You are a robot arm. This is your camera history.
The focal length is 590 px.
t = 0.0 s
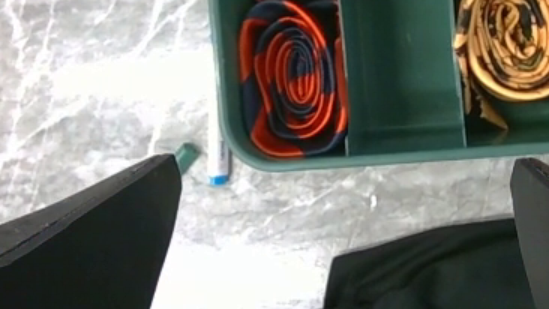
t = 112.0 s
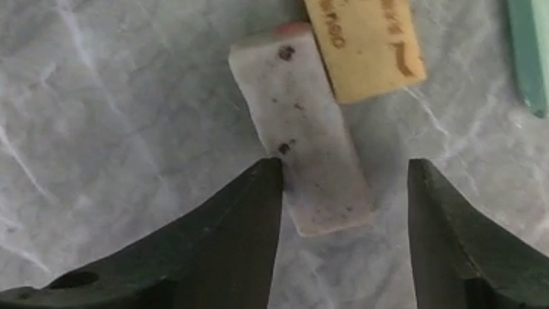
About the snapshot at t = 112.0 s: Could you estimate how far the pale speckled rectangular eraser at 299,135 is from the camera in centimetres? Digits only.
14.2
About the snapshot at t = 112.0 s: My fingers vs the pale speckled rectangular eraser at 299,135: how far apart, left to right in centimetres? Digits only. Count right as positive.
-1.0
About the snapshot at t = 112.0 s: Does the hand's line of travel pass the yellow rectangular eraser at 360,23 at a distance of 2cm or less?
no
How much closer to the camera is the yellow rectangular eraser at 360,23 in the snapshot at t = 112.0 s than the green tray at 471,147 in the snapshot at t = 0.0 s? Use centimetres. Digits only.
15.5
